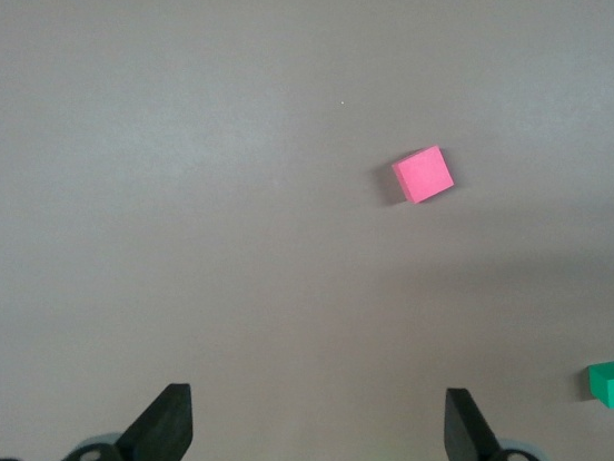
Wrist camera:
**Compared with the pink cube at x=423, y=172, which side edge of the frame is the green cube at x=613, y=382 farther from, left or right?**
left

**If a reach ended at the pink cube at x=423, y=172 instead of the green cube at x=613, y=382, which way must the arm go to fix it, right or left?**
right

